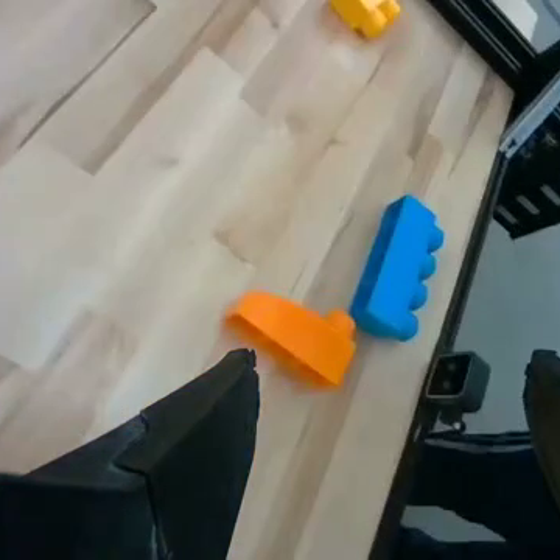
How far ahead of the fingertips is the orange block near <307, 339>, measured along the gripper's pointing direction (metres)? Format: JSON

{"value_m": 0.238}

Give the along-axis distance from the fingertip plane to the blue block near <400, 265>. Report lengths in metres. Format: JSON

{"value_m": 0.325}

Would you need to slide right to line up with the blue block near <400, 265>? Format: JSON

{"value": true}

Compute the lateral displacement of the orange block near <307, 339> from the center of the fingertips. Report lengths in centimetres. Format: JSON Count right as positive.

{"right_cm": -4.1}

